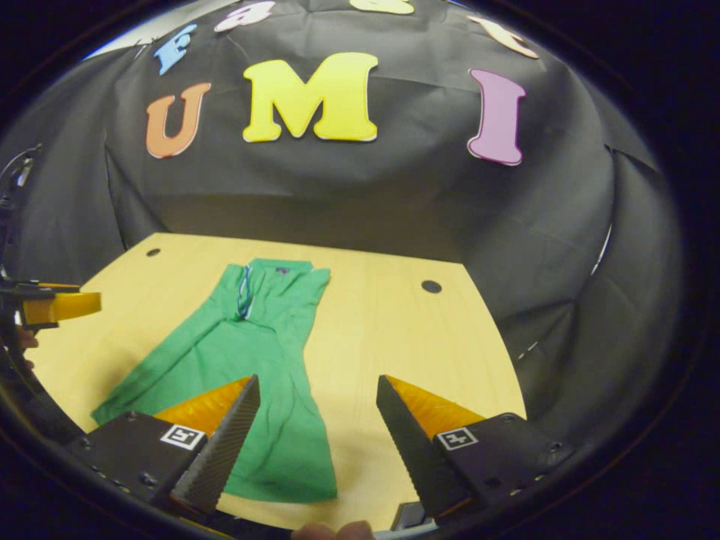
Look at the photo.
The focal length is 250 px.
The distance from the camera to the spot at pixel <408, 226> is 639 mm.
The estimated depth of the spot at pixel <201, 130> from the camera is 468 mm.
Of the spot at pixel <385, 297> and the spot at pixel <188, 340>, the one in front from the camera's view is the spot at pixel <188, 340>.
